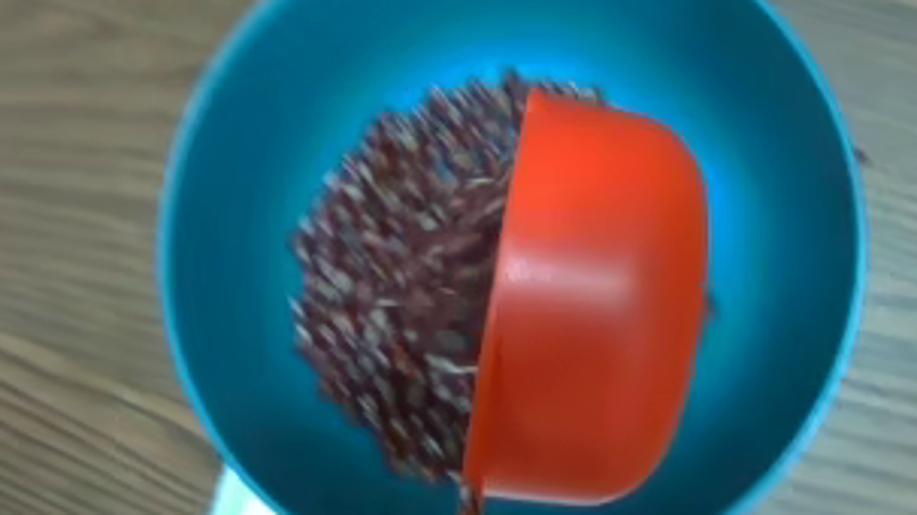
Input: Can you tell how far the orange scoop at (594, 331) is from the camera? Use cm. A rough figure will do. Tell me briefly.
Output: The orange scoop at (594, 331) appears at a camera distance of 13 cm.
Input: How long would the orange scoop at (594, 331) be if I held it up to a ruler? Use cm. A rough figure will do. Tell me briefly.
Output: The actual length of the orange scoop at (594, 331) is close to 6 cm.
